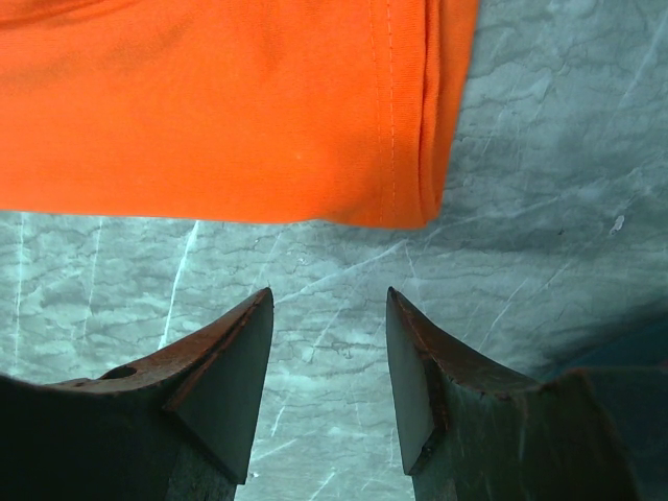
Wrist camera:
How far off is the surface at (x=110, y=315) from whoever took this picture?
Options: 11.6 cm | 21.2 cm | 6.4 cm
21.2 cm
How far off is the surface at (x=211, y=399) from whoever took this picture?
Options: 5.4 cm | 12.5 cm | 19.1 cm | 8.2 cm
8.2 cm
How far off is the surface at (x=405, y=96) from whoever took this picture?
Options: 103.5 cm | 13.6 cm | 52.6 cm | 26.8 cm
13.6 cm
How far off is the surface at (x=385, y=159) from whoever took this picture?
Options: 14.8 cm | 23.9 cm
14.8 cm
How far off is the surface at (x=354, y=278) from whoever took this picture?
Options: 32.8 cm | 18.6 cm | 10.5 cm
18.6 cm
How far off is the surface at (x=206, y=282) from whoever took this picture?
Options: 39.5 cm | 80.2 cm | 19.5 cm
19.5 cm
